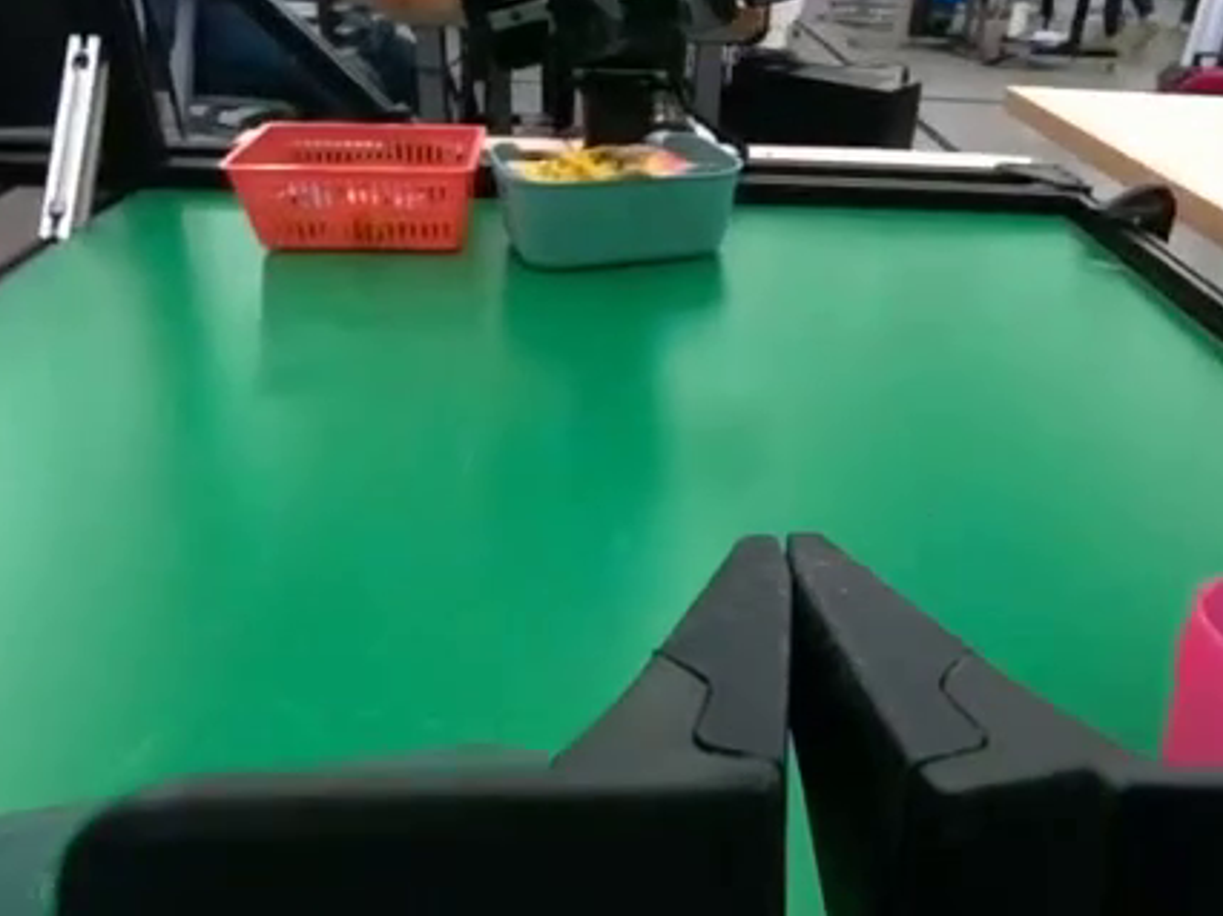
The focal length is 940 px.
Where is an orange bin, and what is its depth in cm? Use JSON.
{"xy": [345, 185], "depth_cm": 62.5}
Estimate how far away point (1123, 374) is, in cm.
52.0
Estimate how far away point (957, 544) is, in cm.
35.9
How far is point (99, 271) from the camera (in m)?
0.583
